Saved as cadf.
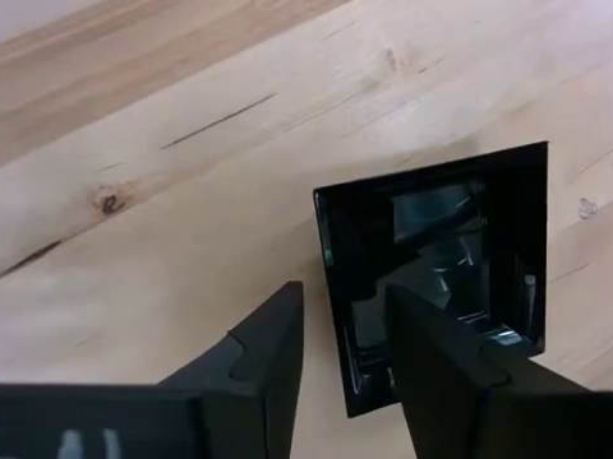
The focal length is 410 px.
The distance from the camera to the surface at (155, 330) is 11.5 cm.
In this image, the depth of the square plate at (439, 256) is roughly 11.8 cm.
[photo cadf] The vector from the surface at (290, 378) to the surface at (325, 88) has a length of 7.4 cm.
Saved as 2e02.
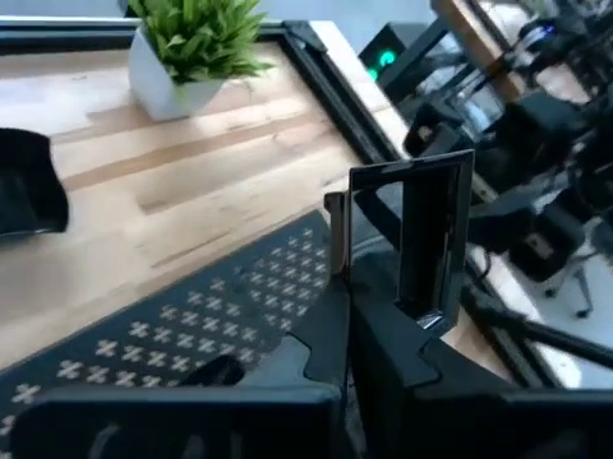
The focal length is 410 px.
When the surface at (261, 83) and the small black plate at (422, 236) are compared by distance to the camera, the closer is the small black plate at (422, 236).
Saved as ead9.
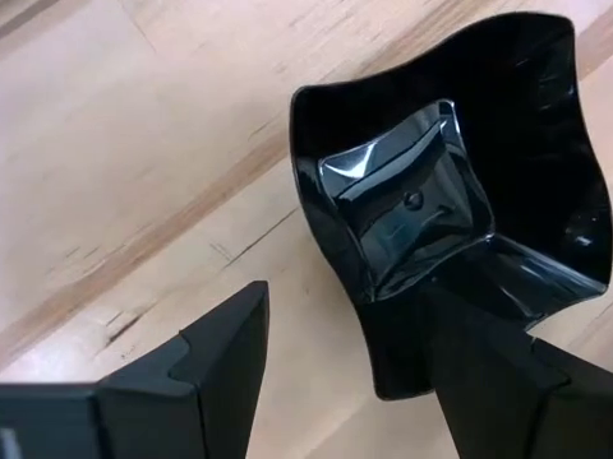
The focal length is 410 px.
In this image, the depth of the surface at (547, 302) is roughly 12.0 cm.
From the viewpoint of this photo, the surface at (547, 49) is 11.2 cm away.
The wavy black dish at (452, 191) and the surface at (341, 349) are 6.6 cm apart.
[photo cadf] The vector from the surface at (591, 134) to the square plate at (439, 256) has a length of 7.3 cm.
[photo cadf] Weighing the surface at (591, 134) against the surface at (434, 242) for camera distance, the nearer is the surface at (434, 242).
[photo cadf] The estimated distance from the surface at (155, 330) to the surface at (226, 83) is 6.9 cm.
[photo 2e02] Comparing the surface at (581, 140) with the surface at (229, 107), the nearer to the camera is the surface at (581, 140).
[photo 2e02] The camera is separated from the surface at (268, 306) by 24.8 cm.
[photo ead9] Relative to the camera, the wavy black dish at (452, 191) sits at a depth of 13.2 cm.
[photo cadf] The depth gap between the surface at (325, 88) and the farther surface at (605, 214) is 3.6 cm.
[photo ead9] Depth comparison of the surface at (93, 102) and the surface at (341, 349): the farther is the surface at (341, 349).
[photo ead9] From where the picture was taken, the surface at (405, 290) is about 12.6 cm away.
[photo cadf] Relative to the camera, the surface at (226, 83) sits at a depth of 10.4 cm.
